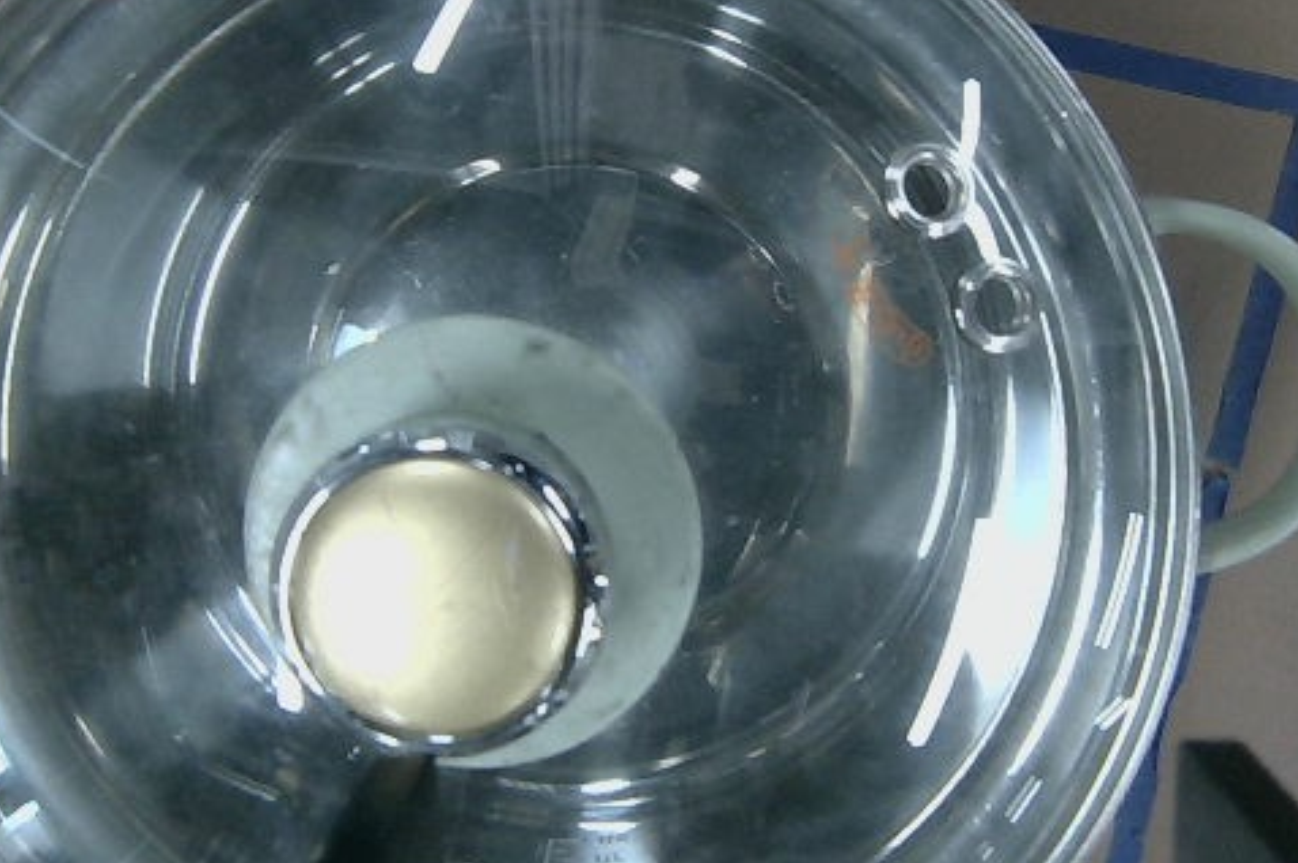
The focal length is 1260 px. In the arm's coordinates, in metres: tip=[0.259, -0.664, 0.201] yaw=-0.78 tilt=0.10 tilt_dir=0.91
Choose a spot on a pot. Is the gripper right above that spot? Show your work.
Pot: pixel (650, 519)
Spot straight below the gripper: (759, 515)
Gap right in the image ≈ -0.020 m
Gap up in the image ≈ 0.028 m
Image right, in the arm's axes = (cos(yaw), sin(yaw)) = (cos(-0.78), sin(-0.78)) = (0.711, -0.703)
Image up, in the arm's axes = (-sin(yaw), cos(yaw)) = (0.703, 0.711)
Move = gap right * image right + gap up * image up = -0.020 * (0.711, -0.703) + 0.028 * (0.703, 0.711) = (0.005, 0.034) m
Target = tip + move = (0.259, -0.664) + (0.005, 0.034) = (0.264, -0.630) m
Distance to move = sqrt(0.005^2 + 0.034^2) = 0.034 m
Lined up (within 0.02 m)? 0.034 >= 0.02, so no
